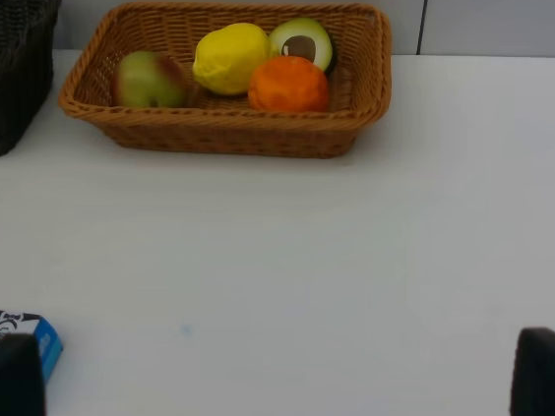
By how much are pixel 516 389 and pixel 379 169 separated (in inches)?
17.11

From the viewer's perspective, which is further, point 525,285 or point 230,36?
point 230,36

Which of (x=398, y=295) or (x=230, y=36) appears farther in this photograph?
(x=230, y=36)

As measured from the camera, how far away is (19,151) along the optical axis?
580 mm

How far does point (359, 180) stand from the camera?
0.534 meters

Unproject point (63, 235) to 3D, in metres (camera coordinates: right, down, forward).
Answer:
(-0.182, 0.023, 0.501)

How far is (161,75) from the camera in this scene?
53.0 centimetres

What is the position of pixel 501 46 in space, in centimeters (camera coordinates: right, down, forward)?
(23.9, -17.2, 64.7)

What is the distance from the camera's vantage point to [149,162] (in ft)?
1.844

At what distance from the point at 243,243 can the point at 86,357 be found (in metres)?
0.149

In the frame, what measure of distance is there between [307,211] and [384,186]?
0.244ft

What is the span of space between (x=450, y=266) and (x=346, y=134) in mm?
140

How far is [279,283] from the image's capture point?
458 mm

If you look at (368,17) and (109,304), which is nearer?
(109,304)

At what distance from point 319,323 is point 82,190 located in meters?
0.255

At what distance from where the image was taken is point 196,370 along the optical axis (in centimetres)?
40.9

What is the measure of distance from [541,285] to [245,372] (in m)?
0.227

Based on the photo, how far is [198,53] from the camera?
1.892ft

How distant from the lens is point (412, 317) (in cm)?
43.2

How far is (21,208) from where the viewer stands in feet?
1.724

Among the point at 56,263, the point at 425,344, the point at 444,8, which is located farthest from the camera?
the point at 444,8

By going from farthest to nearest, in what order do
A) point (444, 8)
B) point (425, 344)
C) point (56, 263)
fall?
1. point (444, 8)
2. point (56, 263)
3. point (425, 344)

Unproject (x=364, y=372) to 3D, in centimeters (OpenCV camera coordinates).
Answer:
(5.9, 11.1, 40.3)
